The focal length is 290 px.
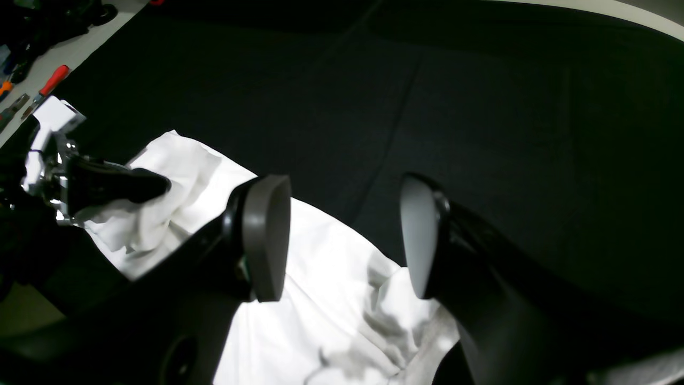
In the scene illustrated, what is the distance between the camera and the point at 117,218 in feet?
1.150

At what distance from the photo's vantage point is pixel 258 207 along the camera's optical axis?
0.079 meters

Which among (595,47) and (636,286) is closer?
(636,286)

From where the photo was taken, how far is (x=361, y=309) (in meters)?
0.310

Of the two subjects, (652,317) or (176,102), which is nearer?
(652,317)

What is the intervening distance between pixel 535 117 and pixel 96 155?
69.1 cm

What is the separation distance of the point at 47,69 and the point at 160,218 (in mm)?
605

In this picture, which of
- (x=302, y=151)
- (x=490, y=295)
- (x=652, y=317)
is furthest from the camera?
(x=302, y=151)

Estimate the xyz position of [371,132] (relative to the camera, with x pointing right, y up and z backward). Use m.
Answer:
(0.042, 0.089, -0.429)

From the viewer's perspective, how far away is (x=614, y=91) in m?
0.422

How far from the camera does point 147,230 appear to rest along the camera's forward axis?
37.0 centimetres

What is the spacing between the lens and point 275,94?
49.4cm

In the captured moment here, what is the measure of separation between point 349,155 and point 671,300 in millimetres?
378

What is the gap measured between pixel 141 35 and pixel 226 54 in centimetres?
25.1

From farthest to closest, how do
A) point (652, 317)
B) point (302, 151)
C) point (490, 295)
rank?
point (302, 151)
point (652, 317)
point (490, 295)

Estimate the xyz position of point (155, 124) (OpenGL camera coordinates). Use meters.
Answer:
(-0.323, 0.118, -0.504)

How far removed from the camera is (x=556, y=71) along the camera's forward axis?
1.471 ft

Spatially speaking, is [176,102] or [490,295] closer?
[490,295]

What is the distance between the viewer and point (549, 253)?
320 mm

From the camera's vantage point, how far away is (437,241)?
77 mm

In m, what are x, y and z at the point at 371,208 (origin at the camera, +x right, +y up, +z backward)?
(0.036, -0.019, -0.370)

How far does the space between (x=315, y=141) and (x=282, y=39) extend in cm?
26.8

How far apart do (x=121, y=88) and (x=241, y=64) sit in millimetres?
247
